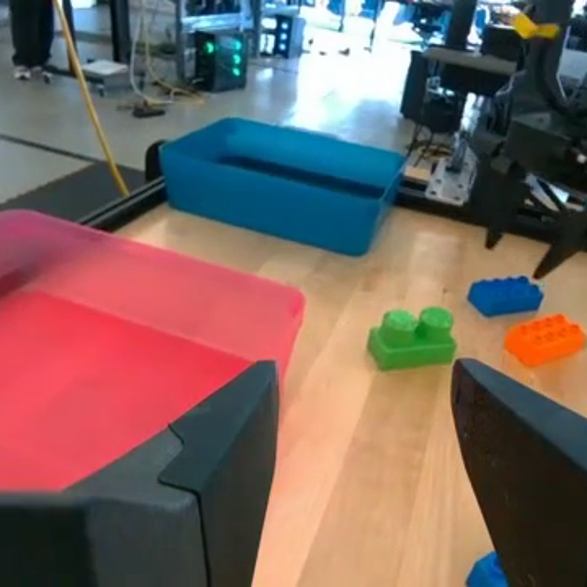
Fill the blank with left or right so the sentence is correct for the camera view: 'The gripper is not to the ___ of the orange block near (545, 339).'
Return JSON.
Answer:
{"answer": "right"}
If the image's left-right axis were kept as is, which side of the small green studded brick near (411, 341) would the orange block near (545, 339) be on: right or left? Return JSON.
Answer:
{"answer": "right"}
Which side edge of the frame is the small green studded brick near (411, 341) farthest from: right or left? Return JSON.
Answer:
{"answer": "left"}
